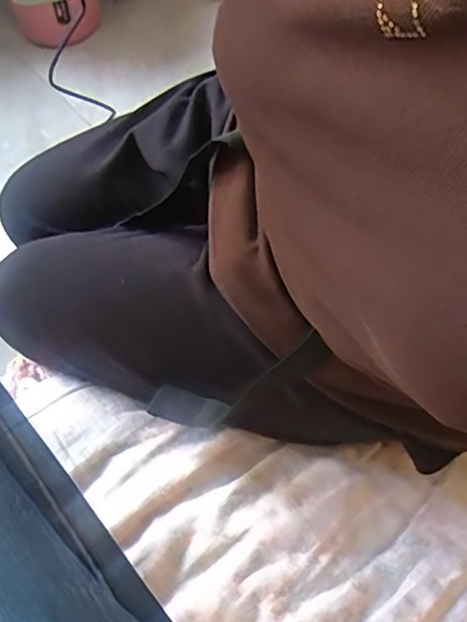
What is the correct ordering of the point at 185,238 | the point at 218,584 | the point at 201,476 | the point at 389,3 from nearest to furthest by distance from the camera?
the point at 389,3
the point at 218,584
the point at 201,476
the point at 185,238

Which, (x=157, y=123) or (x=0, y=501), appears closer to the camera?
(x=0, y=501)

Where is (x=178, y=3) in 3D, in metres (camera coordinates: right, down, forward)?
(-0.133, -0.734, 1.316)

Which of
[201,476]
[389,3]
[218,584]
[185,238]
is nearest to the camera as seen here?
[389,3]

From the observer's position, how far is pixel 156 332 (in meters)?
0.457

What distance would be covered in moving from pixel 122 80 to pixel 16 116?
0.846ft

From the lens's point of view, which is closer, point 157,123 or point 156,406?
point 156,406

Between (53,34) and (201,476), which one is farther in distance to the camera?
(53,34)

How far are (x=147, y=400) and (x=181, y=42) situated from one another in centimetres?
107.0

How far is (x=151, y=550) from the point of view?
17.08 inches

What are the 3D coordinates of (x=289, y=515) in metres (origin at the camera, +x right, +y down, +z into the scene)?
(0.044, 0.162, 0.450)

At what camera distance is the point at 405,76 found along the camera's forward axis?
21.1 centimetres

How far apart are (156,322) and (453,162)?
29.5 centimetres

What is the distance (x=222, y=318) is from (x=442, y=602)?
27.3 cm

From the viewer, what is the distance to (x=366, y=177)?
24.3 cm

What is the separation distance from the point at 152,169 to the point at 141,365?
7.58 inches

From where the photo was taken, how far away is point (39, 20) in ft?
3.911

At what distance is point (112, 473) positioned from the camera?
46.7 cm

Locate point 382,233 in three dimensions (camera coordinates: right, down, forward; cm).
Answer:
(6.4, -3.4, 24.7)

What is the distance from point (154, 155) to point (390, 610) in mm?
426

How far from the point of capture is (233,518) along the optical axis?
44.8 cm

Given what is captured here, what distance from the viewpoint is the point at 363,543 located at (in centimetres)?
46.0

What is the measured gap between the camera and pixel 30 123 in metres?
1.262
